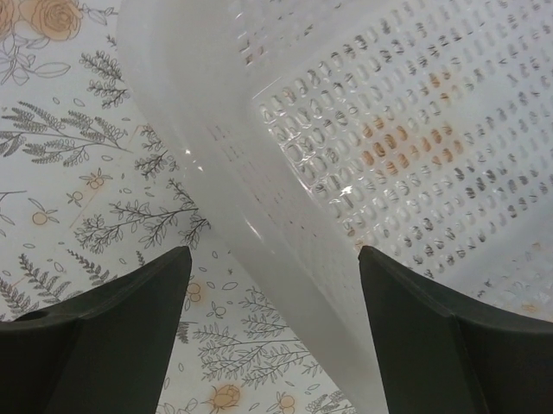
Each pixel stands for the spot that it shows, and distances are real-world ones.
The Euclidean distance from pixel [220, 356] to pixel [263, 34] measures 21.8 centimeters.
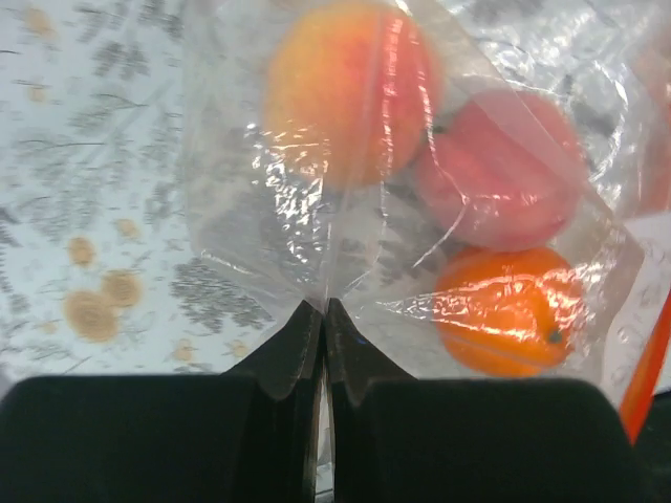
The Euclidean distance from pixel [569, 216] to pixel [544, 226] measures 1.8 centimeters.
